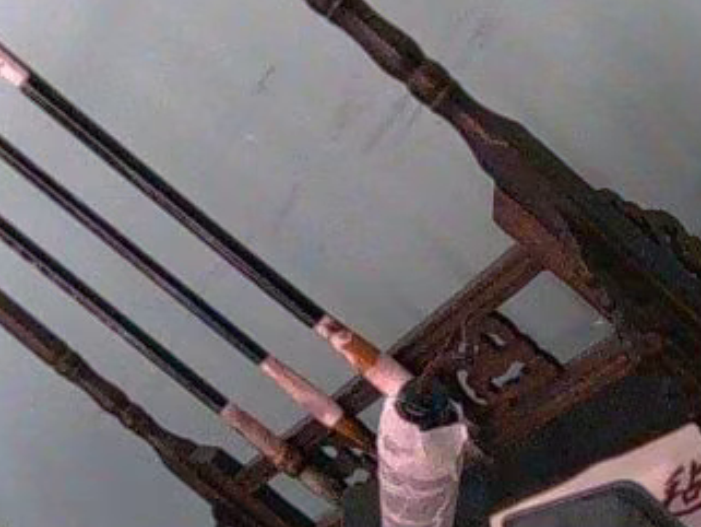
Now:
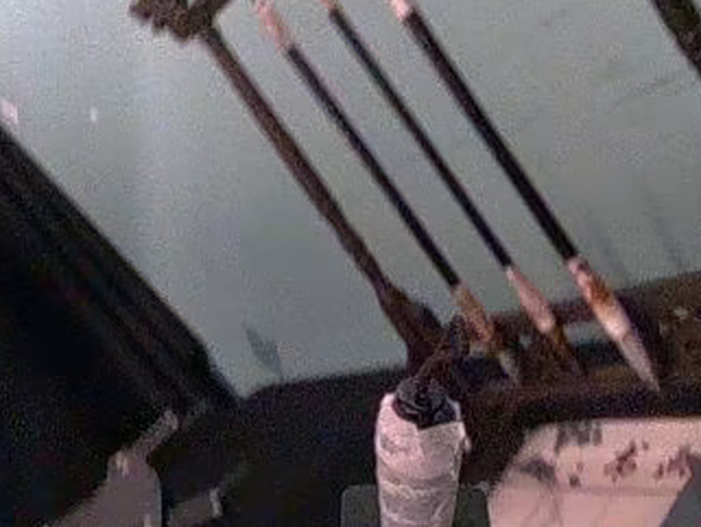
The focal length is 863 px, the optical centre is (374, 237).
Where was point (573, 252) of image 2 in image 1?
[317, 315]
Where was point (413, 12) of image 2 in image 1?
[31, 77]
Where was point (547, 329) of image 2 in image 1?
[335, 423]
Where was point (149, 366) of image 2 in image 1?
out of view
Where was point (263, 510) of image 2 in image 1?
out of view
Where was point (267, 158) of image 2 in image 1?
hidden
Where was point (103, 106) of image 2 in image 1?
out of view
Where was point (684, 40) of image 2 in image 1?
out of view
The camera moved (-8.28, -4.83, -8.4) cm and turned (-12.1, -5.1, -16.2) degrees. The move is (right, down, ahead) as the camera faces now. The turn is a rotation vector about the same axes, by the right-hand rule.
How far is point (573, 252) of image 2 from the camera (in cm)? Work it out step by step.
Same point in image 1: (317, 315)
Lens distortion: small
With the camera's turn undone = (317, 315) rotated by (12.1, 5.1, 16.2) degrees = (399, 126)
Parallax in x = 399 − 573 = -174 px
Pixels from centre = 399 − 374 = 25 px
Depth = (focal length × move right − pixels from centre × move ahead) / parallax = (863 × (-8.28) − 25 × (-8.4)) / (-174) = (-7145.64 − (-210)) / (-174) = -6935.64 / (-174) = 39.9 cm
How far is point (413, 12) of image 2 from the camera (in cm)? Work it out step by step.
Same point in image 1: (31, 77)
Lens distortion: small
With the camera's turn undone = (31, 77) rotated by (12.1, 5.1, 16.2) degrees = (181, -198)
Parallax in x = 181 − 413 = -232 px
Pixels from centre = 181 − 374 = -193 px
Depth = (focal length × move right − pixels from centre × move ahead) / parallax = (863 × (-8.28) − (-193) × (-8.4)) / (-232) = (-7145.64 − 1621.2) / (-232) = -8766.84 / (-232) = 37.8 cm
